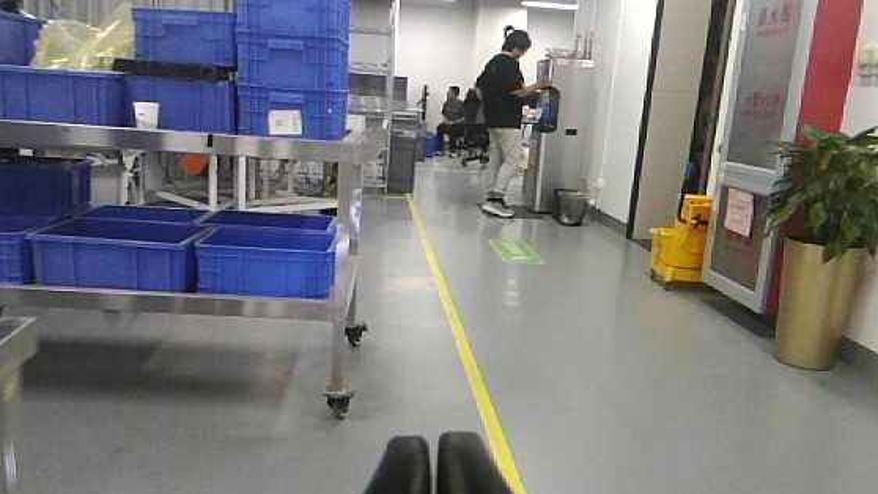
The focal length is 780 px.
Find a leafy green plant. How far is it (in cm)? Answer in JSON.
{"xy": [826, 197], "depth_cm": 312.3}
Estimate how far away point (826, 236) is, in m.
3.22
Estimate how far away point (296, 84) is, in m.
2.36
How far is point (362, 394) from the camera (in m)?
2.67
